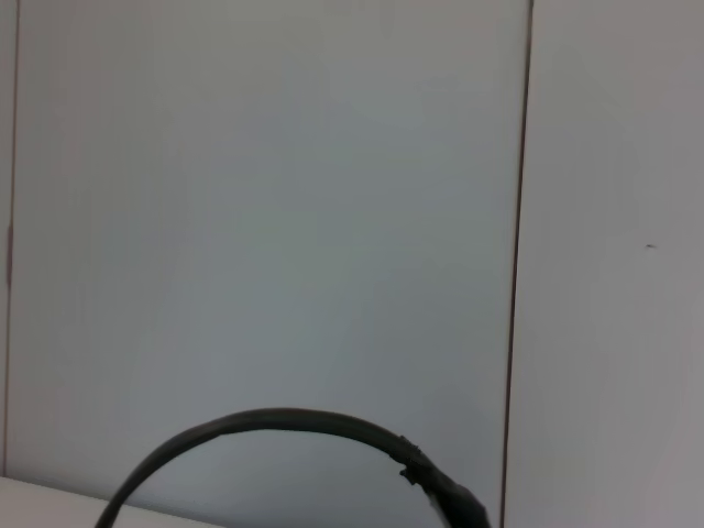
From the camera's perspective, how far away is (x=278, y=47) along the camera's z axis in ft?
1.490

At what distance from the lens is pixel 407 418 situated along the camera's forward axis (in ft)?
1.434

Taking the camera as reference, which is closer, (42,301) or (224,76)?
(224,76)

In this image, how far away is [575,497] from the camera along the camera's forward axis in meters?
0.408

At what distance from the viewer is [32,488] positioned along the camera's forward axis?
0.521m

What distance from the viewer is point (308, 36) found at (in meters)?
0.447

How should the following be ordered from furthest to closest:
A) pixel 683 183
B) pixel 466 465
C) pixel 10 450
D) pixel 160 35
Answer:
pixel 10 450 → pixel 160 35 → pixel 466 465 → pixel 683 183

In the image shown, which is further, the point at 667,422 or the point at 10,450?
the point at 10,450

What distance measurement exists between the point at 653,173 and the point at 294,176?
0.737ft

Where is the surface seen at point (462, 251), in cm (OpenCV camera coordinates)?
(6.5, -0.9, 42.1)

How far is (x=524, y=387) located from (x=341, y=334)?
12.3cm

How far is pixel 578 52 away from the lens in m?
0.397

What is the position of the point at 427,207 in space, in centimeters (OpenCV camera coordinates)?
(4.4, -3.7, 42.7)

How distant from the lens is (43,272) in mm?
525

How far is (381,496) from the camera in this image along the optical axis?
17.57 inches

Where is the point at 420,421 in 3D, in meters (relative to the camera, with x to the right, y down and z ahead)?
(0.040, 0.102, 0.434)

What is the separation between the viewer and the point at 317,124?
447mm

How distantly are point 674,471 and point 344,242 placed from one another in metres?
0.242

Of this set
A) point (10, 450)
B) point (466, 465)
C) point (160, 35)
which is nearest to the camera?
point (466, 465)

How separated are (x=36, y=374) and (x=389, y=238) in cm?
30.9

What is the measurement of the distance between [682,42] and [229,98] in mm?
287

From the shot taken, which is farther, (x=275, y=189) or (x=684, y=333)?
(x=275, y=189)

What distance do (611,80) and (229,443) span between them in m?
0.348
